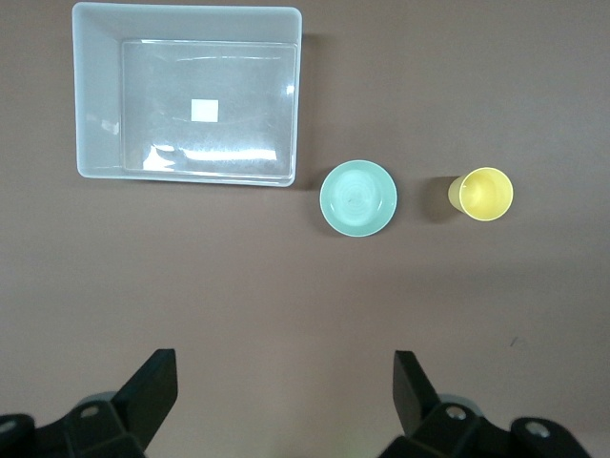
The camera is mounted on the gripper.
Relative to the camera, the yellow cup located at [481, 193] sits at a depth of 23.4 inches.
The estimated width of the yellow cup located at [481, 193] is 3.1 inches.
